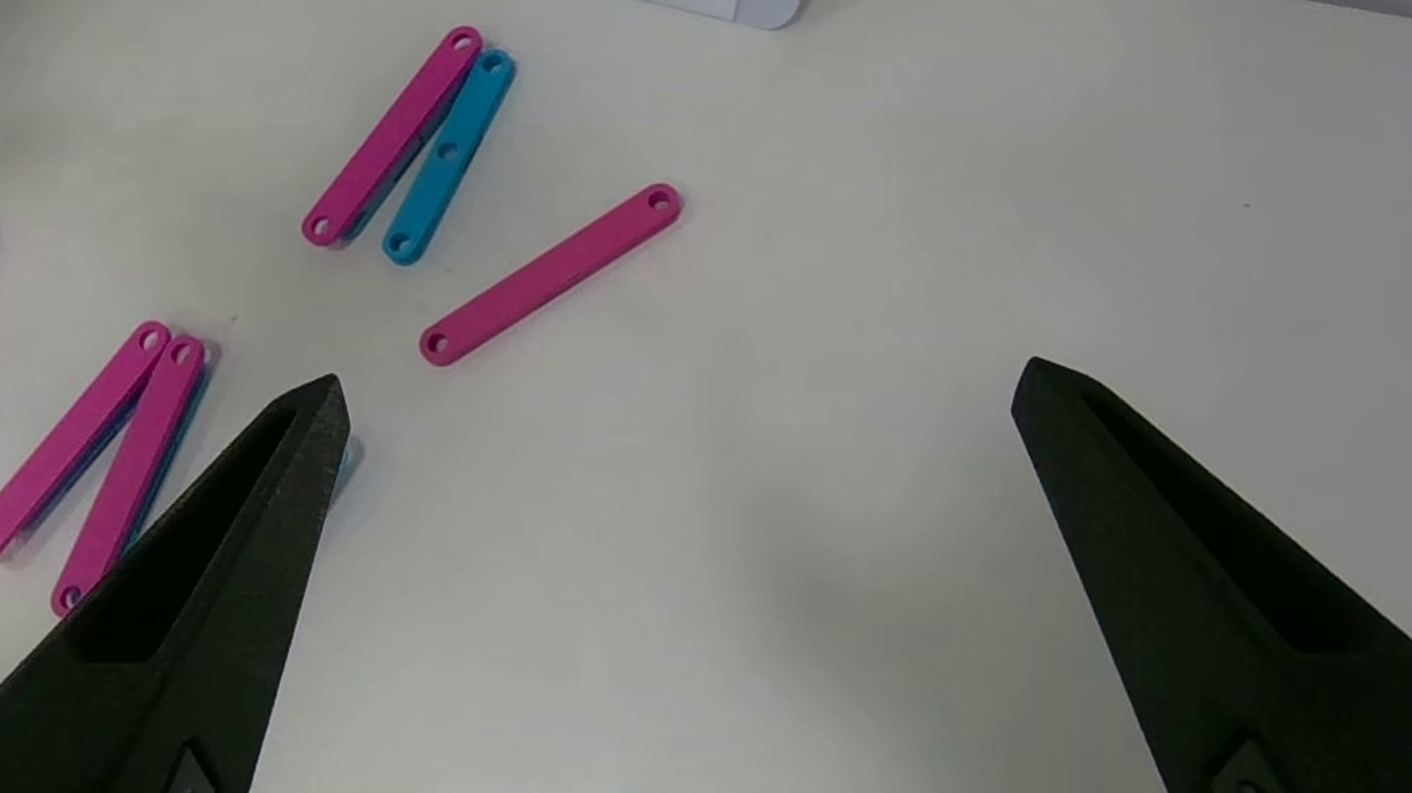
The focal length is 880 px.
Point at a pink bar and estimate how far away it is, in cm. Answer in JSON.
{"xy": [646, 213], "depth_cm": 37.0}
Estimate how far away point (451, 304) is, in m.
0.39
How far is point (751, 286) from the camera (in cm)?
36.1
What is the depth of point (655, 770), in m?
0.30
